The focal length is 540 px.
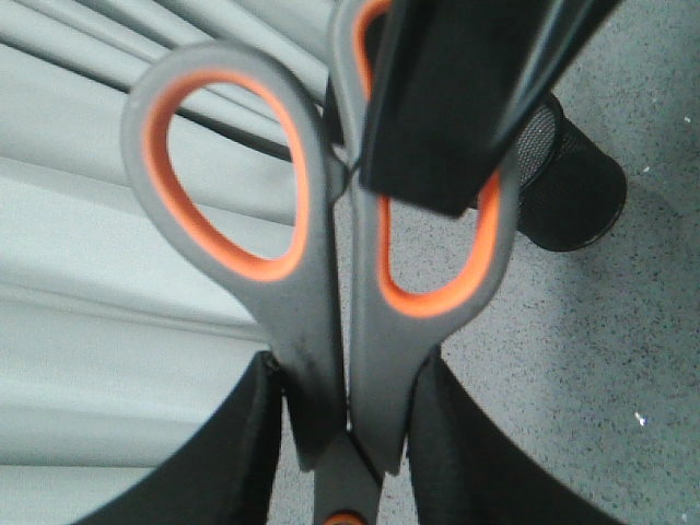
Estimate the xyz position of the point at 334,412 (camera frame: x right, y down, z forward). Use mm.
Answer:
(-3, 33, 102)

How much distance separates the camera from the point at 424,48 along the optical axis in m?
0.07

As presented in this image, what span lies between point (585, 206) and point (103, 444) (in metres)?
0.45

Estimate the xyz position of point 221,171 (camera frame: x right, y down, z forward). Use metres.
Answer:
(-0.153, -0.082, 0.638)

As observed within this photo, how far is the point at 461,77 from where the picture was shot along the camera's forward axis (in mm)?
73

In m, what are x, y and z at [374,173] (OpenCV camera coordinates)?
(0.004, -0.010, 0.083)

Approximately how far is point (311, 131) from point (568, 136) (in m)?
0.31

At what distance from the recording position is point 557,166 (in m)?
0.35

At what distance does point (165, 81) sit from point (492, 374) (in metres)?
0.37

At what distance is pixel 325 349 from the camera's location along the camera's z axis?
3.87 inches

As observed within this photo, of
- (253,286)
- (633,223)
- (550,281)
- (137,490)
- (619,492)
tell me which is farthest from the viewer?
(550,281)

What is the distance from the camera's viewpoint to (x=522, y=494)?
2.63 inches

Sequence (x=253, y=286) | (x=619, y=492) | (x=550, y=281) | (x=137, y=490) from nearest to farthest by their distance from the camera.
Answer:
1. (x=137, y=490)
2. (x=253, y=286)
3. (x=619, y=492)
4. (x=550, y=281)

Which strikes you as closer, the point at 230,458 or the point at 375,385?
the point at 230,458

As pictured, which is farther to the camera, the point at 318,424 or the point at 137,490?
the point at 318,424

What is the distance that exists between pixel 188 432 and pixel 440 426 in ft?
1.65

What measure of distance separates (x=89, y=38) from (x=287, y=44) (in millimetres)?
256

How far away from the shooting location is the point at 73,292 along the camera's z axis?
0.51m

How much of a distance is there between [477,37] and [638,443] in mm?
328

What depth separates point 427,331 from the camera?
97mm

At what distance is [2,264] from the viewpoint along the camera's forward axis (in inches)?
18.24

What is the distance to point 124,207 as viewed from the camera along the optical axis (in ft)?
1.69
